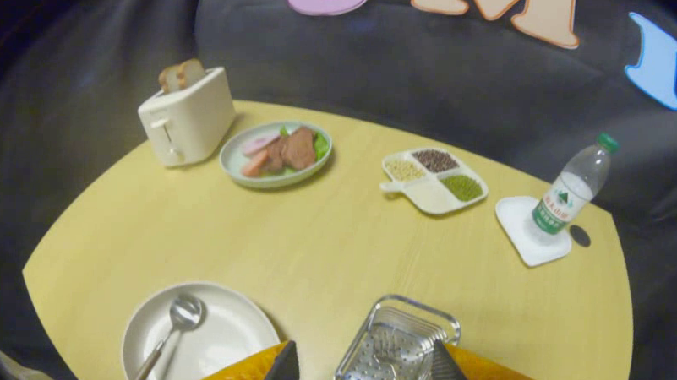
- the perforated metal floor at column 395, row 351 distance from viewpoint: 22.8 centimeters
- estimated depth of the pale yellow wooden table at column 325, row 263: 33.4 centimeters
- lens-to-round white plate at column 224, row 339 distance: 24.7 centimeters
